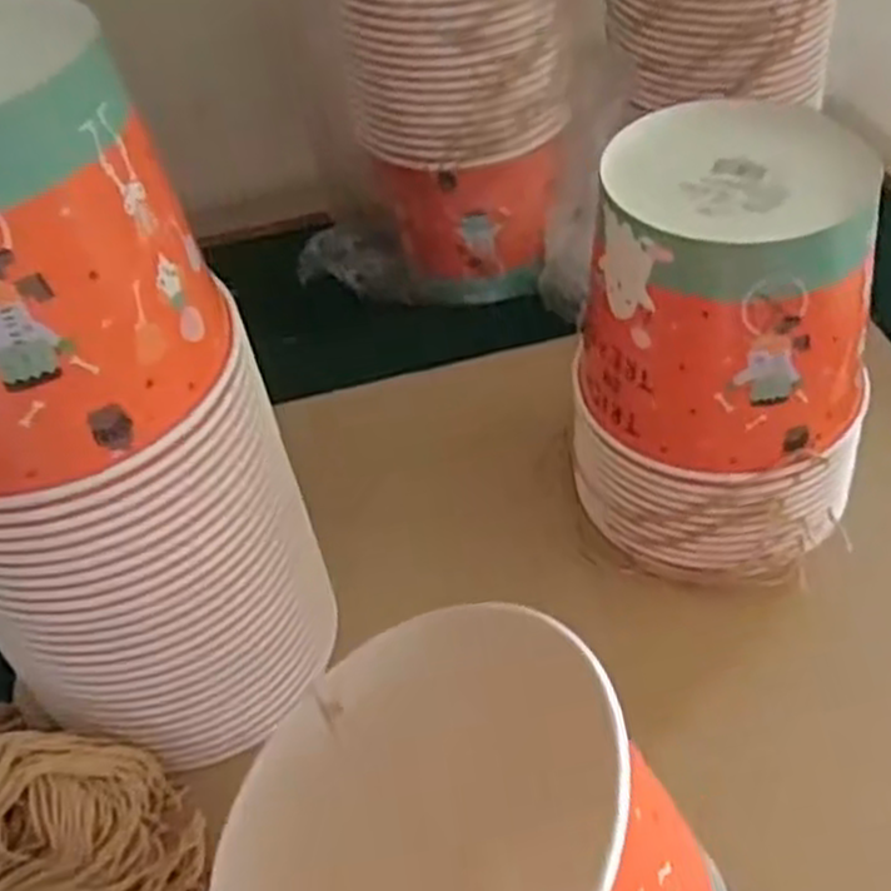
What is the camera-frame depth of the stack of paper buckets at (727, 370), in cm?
53.3
